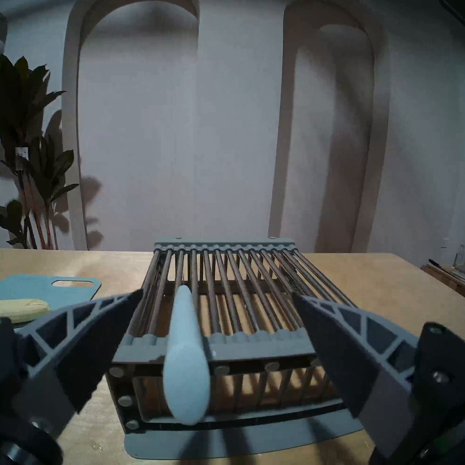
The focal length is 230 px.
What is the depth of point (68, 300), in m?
0.322
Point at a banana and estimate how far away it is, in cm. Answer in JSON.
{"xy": [5, 309], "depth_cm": 24.4}
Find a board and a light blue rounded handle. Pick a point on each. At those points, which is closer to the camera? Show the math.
Board: pixel (23, 289), depth: about 33.0 cm
Light blue rounded handle: pixel (185, 357), depth: about 9.0 cm
Depths: 9.0 < 33.0
Closer to the camera: light blue rounded handle
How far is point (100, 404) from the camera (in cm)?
17.8
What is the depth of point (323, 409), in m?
0.180
